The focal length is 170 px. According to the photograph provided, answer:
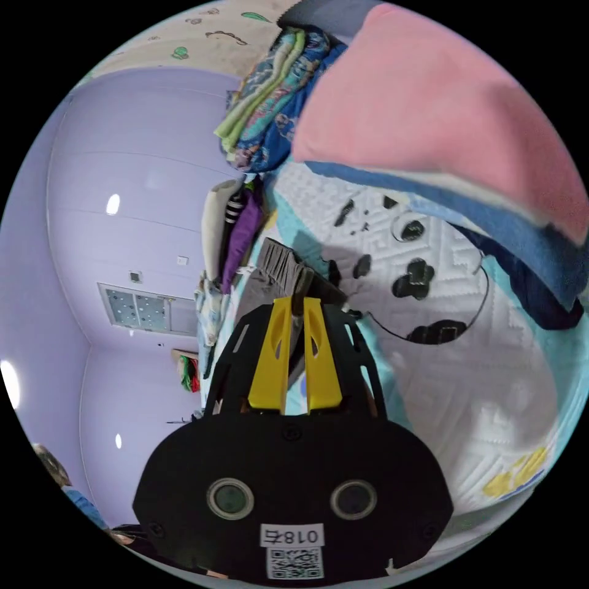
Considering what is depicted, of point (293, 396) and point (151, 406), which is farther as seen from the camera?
point (151, 406)

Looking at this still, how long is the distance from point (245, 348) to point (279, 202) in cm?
48.7

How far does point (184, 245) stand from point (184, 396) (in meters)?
2.531

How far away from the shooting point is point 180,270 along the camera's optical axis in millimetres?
1771

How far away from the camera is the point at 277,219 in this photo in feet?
1.474

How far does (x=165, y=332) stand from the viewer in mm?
2355

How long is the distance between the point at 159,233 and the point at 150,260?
36.9cm

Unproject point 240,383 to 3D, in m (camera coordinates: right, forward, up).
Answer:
(-0.022, 0.065, -0.034)

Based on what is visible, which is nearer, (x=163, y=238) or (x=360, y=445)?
(x=360, y=445)

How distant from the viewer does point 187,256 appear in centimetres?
168.3

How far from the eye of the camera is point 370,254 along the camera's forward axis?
0.614ft

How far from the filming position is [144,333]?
2.218m

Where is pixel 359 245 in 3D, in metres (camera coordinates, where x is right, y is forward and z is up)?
(0.084, 0.205, 0.069)

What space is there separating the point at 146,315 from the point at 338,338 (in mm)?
2927

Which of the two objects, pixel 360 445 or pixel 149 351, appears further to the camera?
pixel 149 351

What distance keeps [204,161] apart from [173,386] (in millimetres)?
3325

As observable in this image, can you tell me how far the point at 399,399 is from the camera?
0.113 metres

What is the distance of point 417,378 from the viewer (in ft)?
0.347

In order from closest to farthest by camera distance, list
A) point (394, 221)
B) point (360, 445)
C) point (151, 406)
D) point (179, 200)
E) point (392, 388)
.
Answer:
point (360, 445) < point (392, 388) < point (394, 221) < point (179, 200) < point (151, 406)

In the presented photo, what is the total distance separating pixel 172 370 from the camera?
102.43 inches

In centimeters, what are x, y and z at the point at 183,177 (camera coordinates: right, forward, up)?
(-97.1, 114.1, 109.1)

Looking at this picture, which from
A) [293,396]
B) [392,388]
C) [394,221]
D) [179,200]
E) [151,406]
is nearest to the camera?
[392,388]

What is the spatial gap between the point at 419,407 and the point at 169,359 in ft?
12.170
